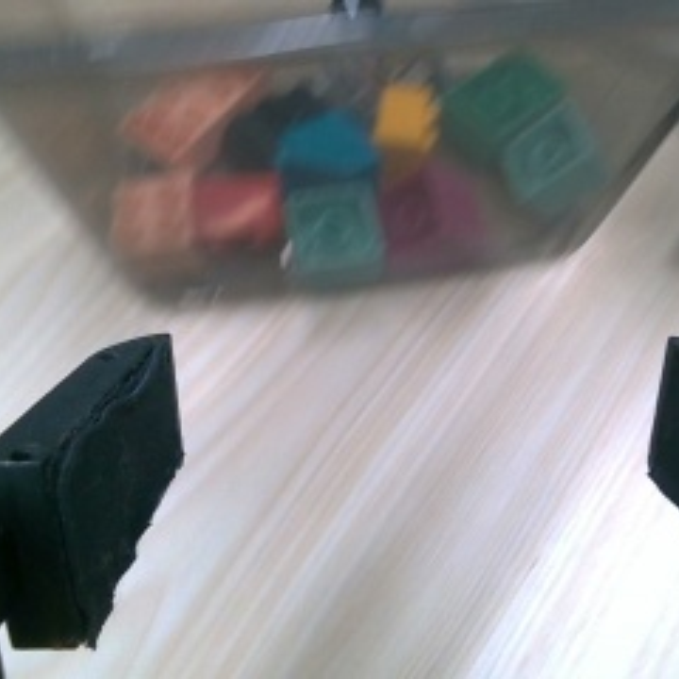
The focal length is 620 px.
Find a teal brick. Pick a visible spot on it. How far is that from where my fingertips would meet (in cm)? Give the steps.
Where the fingertips would meet: pixel (414, 380), depth ≈ 11.4 cm
Teal brick: pixel (335, 230), depth ≈ 20.8 cm
Ahead = object depth - fingertip depth = 20.8 - 11.4 = 9.4 cm
Right of the fingertips ≈ -1.9 cm
Down from the fingertips ≈ -4.4 cm
Distance = √(ahead² + right² + down²) = √(9.4² + (-1.9)² + (-4.4)²) = 10.6 cm
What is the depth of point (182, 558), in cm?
20.1
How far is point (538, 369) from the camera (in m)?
0.236
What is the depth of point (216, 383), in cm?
23.1
